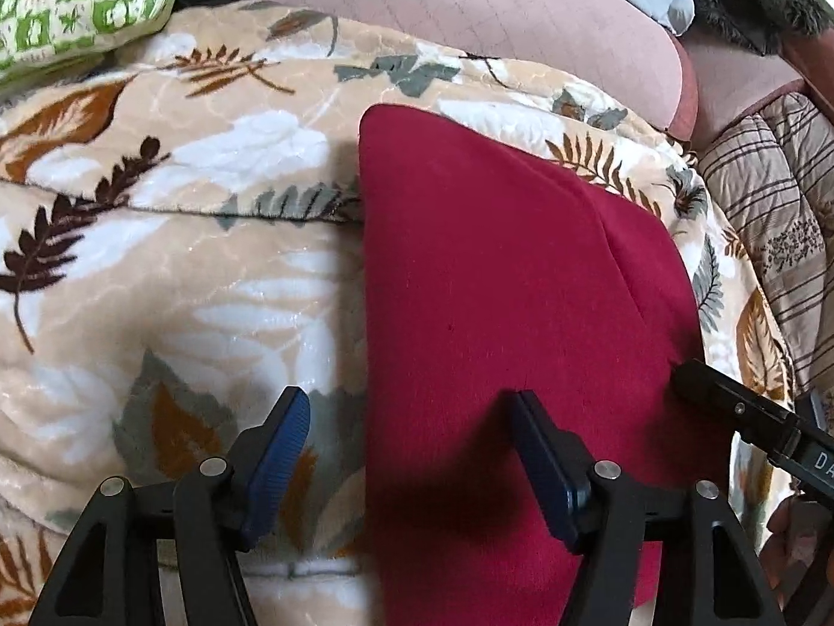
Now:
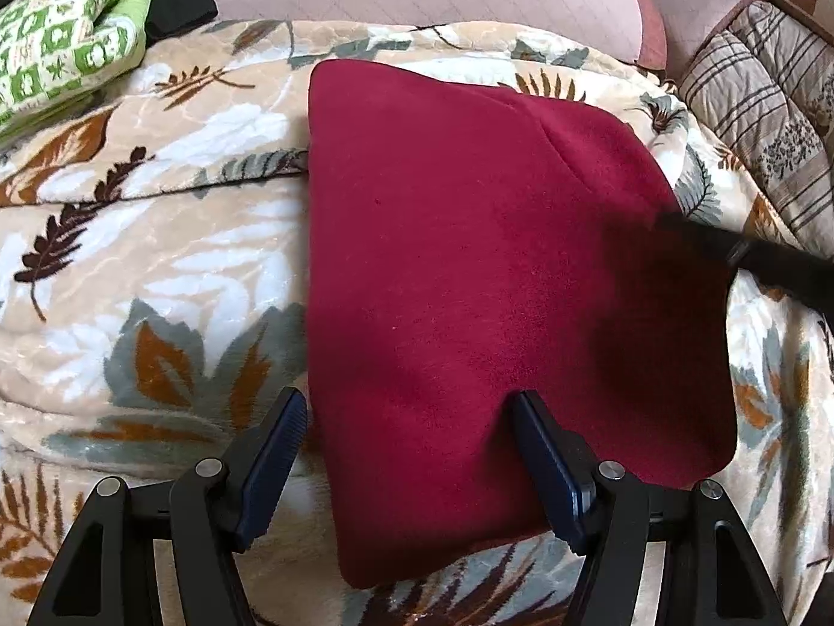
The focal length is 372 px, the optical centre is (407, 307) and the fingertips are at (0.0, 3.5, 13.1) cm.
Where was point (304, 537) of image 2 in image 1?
out of view
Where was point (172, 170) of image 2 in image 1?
[196, 187]
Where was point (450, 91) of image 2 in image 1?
[510, 162]
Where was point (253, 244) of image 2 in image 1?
[291, 305]
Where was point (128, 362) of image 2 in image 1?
[144, 433]
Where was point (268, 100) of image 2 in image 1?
[307, 111]
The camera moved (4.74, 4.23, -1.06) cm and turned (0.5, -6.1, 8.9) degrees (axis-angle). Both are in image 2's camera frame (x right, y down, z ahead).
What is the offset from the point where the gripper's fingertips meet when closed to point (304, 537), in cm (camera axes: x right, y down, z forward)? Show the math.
Match in image 1: out of view, so can't triangulate
Depth by eye ≈ 11.6 cm
Right of the camera ≈ -3.9 cm
Down from the camera ≈ 8.6 cm
Offset = (right, down, depth) - fingertips = (-3.9, 8.6, 11.6) - (0.0, 3.5, 13.1) = (-3.9, 5.1, -1.5) cm
Between the fingers? no
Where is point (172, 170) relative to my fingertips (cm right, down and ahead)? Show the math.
Match in image 1: (196, 187)
Lens distortion: too large to triangulate
Depth by eye ≈ 19.8 cm
Right of the camera ≈ -15.6 cm
Down from the camera ≈ -9.1 cm
Offset = (right, down, depth) - fingertips = (-15.6, -9.1, 19.8) - (0.0, 3.5, 13.1) = (-15.6, -12.6, 6.7) cm
Between the fingers? no
